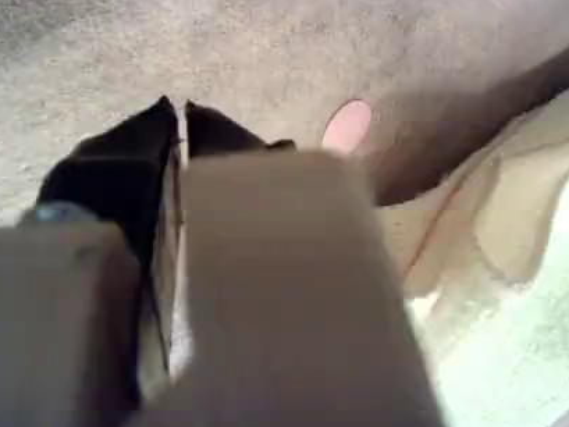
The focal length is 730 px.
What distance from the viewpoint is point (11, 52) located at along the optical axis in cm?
7.8

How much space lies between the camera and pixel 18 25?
0.077 metres

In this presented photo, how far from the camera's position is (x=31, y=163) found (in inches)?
3.48

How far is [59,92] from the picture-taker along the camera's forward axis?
8.5 centimetres

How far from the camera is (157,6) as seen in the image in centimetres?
8.7

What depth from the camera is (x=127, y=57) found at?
88 millimetres
